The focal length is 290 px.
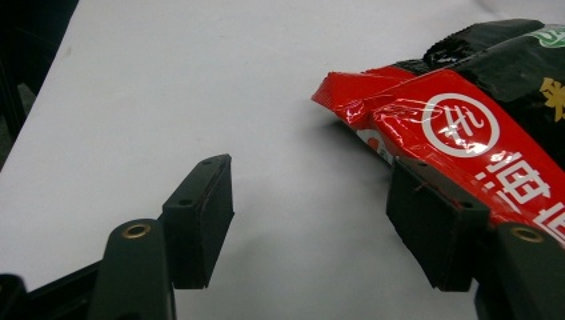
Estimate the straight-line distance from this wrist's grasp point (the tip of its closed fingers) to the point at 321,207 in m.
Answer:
0.02

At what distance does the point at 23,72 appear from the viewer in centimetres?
100.8

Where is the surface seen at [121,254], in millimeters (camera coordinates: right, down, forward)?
(-33, 19, 59)

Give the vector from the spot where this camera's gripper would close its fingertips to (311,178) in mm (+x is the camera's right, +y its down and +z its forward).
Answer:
(4, 1, 22)

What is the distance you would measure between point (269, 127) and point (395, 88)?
0.216 ft

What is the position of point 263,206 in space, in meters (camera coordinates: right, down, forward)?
(-0.009, 0.020, 0.128)

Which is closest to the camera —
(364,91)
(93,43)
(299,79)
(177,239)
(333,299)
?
(177,239)

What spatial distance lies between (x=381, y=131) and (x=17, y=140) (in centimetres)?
18.8

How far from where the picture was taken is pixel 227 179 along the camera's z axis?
3.65 inches

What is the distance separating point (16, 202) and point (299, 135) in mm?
137

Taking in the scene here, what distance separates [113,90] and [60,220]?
0.09 metres

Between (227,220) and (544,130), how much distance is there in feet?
0.40

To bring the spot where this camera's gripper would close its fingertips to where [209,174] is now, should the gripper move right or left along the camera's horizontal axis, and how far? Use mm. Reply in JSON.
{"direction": "left", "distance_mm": 31}

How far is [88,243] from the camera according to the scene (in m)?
0.12

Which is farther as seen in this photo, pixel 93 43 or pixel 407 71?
pixel 93 43

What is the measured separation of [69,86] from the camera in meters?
0.18

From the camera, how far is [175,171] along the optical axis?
141mm

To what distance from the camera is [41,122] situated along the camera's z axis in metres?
0.17

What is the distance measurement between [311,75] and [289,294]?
0.13 m

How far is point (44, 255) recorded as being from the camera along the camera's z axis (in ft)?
0.38

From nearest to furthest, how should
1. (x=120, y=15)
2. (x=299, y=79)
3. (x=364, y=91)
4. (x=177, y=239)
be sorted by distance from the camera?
(x=177, y=239)
(x=364, y=91)
(x=299, y=79)
(x=120, y=15)

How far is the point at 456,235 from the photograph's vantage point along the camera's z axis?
0.07 metres

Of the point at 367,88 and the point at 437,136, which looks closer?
the point at 437,136

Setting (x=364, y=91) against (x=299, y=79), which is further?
(x=299, y=79)

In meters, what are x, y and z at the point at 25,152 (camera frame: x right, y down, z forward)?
(-0.135, -0.004, 0.151)

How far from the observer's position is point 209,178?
0.08 meters

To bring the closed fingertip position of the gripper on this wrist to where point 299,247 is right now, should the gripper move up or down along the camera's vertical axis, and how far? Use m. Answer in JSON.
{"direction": "down", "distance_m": 0.027}
